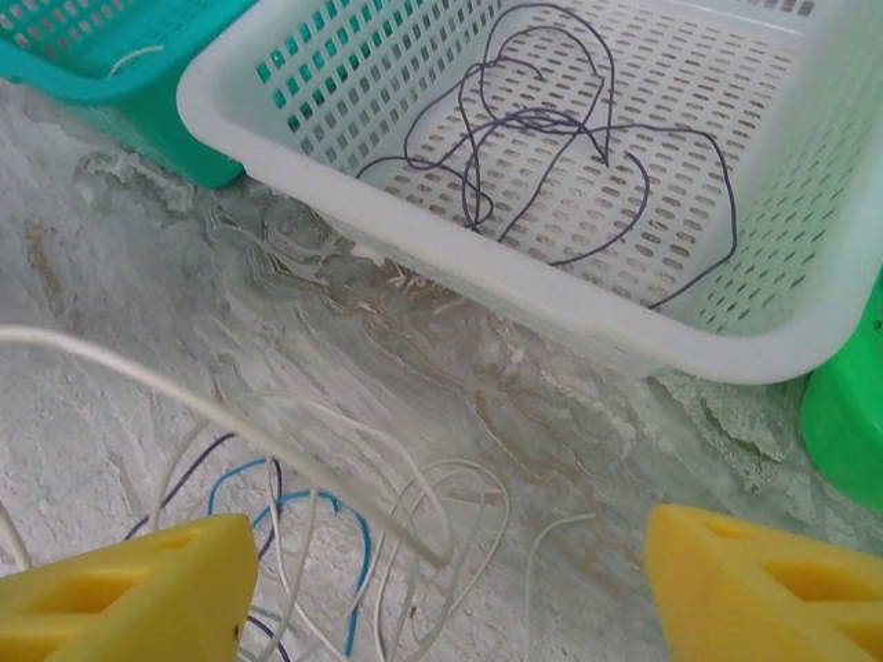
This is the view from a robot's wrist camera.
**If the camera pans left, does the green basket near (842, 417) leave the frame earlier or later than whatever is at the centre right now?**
Earlier.

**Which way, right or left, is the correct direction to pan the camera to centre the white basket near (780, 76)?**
Right.

